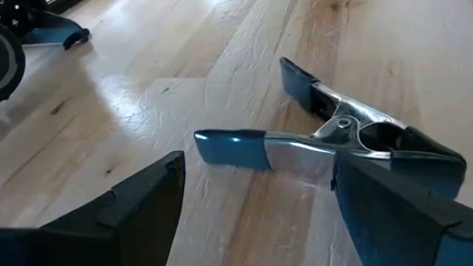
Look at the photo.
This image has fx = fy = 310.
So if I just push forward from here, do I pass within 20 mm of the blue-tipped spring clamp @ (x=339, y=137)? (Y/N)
N
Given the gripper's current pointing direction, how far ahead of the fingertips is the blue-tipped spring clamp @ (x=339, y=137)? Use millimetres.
17 mm
